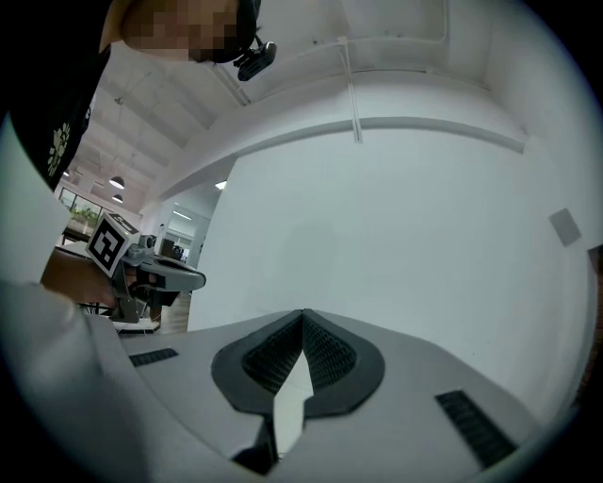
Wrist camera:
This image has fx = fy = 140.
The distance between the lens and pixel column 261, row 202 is 0.8 metres.
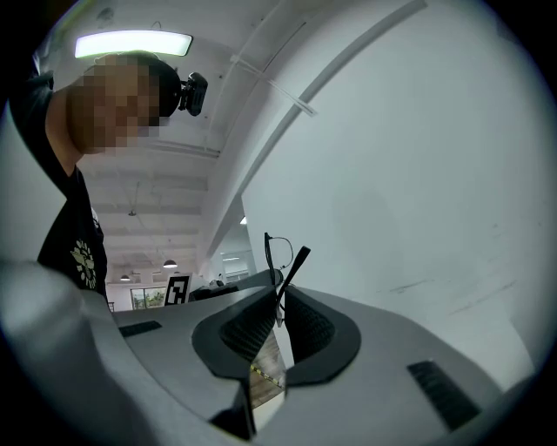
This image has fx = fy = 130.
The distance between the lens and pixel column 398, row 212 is 0.4 metres.
